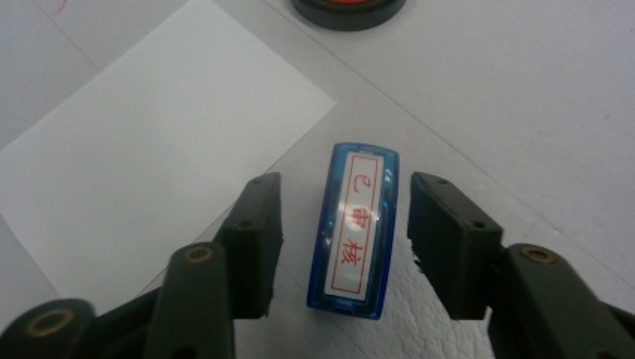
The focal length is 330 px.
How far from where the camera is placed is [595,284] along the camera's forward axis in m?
0.127

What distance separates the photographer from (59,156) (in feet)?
0.518

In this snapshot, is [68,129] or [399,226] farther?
[68,129]

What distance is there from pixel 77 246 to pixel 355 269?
0.412ft

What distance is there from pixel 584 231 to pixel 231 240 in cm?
14.4

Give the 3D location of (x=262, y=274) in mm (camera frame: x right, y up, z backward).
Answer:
(-12, -22, -74)

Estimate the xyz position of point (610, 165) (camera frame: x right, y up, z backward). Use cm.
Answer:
(12.9, 0.6, -14.1)

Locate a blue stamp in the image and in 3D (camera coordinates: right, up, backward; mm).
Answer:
(357, 231), at (13, -17, -106)

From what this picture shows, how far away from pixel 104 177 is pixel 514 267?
167 mm

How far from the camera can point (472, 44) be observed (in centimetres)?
16.4

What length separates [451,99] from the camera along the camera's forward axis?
6.10 inches

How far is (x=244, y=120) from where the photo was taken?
0.158m

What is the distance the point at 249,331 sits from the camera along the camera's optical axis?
12.9 centimetres

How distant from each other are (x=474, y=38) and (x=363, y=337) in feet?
0.502

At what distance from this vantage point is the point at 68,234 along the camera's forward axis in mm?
146

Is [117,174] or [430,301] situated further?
[117,174]

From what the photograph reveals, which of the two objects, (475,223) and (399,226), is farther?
(399,226)

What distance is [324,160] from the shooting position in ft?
0.489
